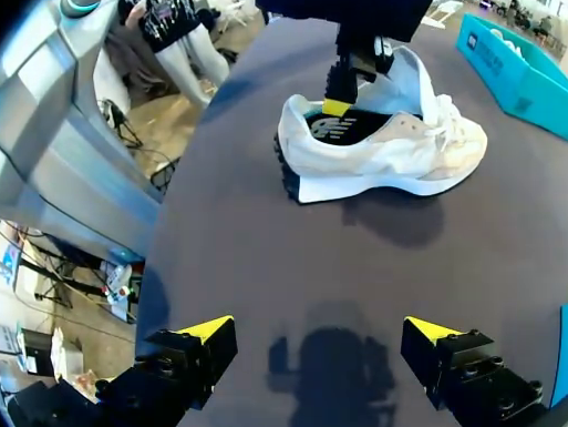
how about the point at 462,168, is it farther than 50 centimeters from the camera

No.

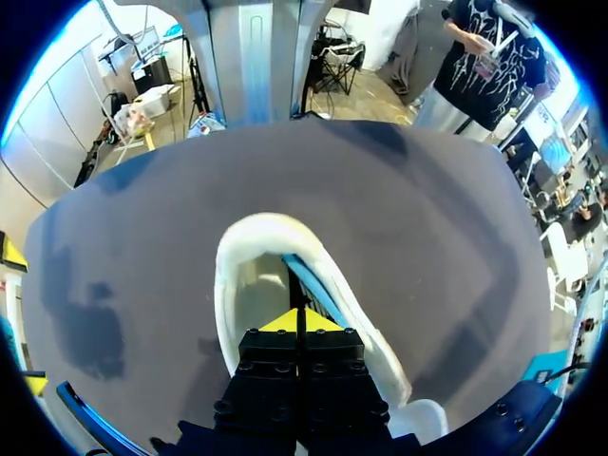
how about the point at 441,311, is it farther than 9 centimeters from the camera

Yes.

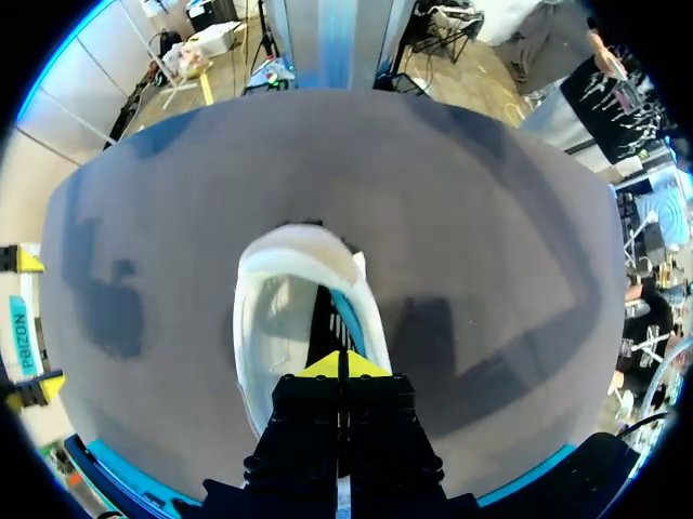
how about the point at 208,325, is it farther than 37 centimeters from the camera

No.

